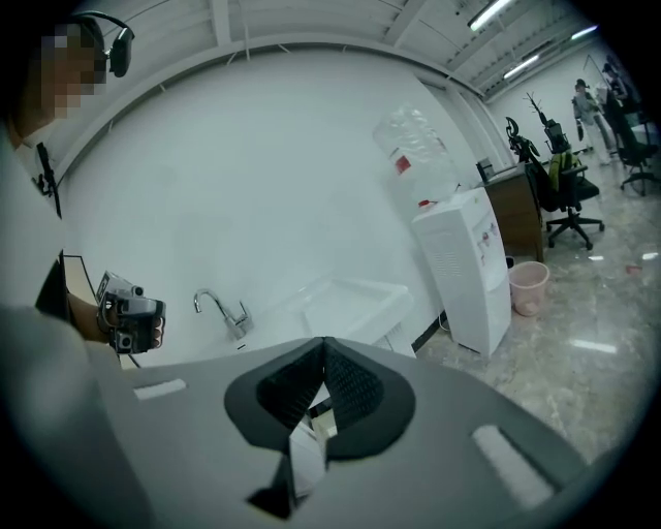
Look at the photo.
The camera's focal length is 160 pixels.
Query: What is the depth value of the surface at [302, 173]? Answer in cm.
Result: 75.8 cm.
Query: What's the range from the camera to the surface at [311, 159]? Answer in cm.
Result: 77.2 cm.
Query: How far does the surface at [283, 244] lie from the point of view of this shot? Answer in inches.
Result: 28.6 in.
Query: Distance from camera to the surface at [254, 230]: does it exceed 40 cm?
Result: Yes.
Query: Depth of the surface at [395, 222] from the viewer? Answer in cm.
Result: 87.7 cm.
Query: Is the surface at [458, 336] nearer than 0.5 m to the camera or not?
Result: No.
